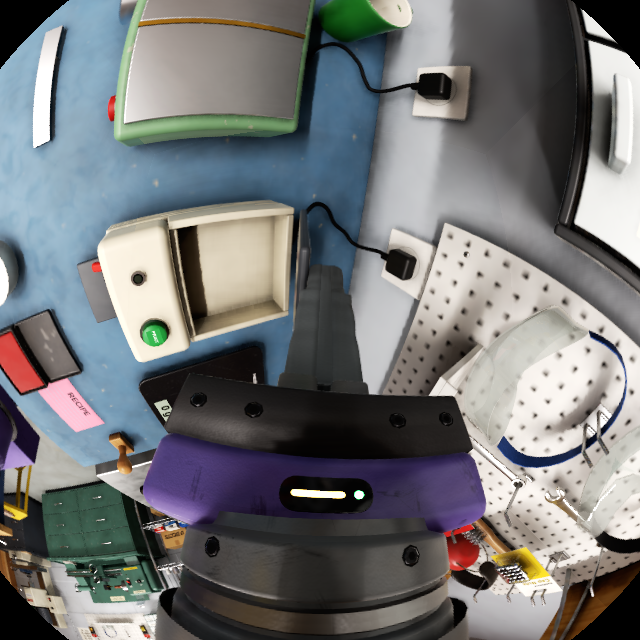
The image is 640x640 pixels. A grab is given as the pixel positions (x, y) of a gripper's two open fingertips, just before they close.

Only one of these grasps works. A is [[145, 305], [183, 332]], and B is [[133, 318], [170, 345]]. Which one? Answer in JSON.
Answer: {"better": "B", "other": "slips"}

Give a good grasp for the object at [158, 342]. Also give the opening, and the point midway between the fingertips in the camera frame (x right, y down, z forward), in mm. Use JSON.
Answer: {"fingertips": [[132, 332], [176, 329]], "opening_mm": 48, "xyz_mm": [-163, 11, 204]}

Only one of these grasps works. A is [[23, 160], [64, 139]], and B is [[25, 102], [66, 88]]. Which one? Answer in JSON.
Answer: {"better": "B", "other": "slips"}

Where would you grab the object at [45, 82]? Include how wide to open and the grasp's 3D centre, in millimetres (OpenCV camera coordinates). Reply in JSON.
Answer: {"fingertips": [[29, 91], [63, 76]], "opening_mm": 45, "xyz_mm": [-276, -238, 35]}

